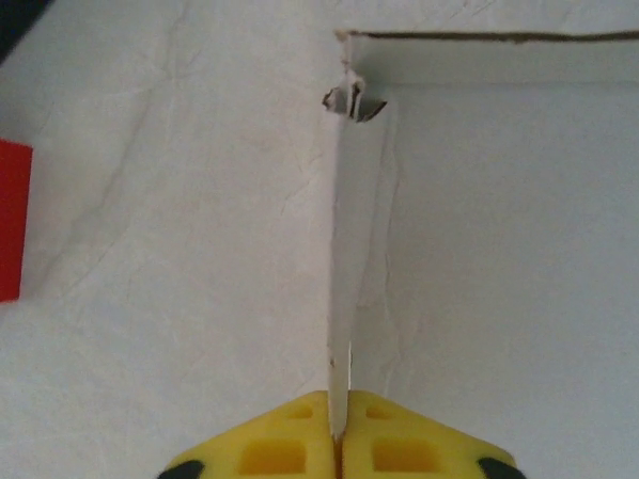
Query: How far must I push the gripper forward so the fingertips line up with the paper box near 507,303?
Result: About 0.05 metres.
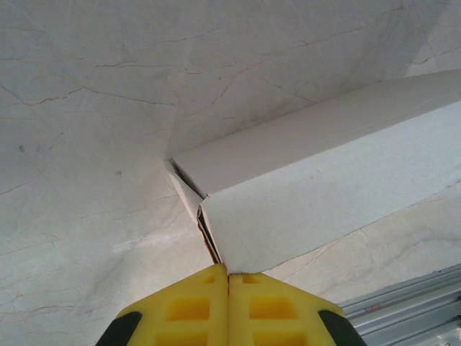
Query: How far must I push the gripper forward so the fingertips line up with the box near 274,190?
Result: About 0.01 metres.
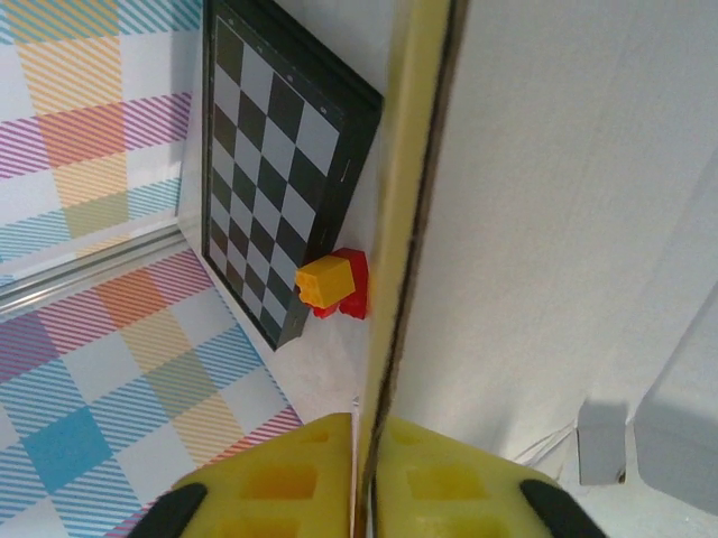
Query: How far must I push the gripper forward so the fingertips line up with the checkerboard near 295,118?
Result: About 0.28 metres.
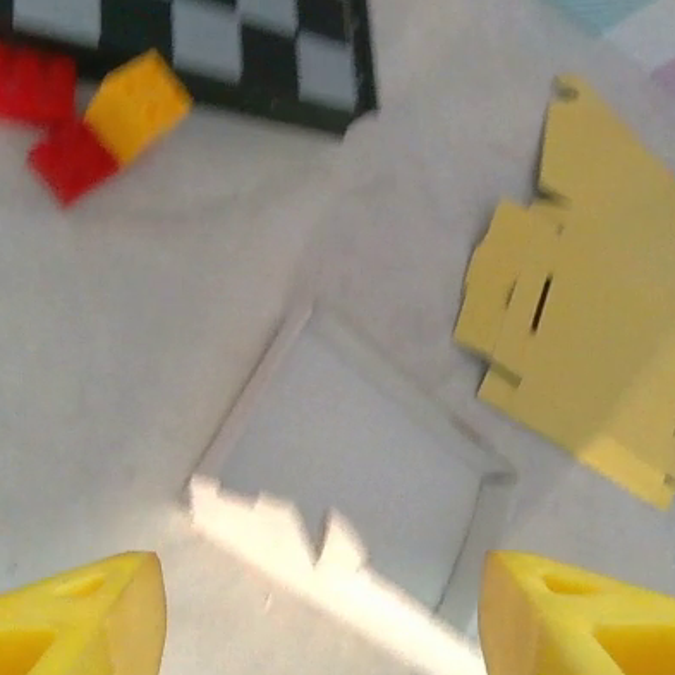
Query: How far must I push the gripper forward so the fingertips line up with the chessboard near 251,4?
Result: About 0.37 metres.
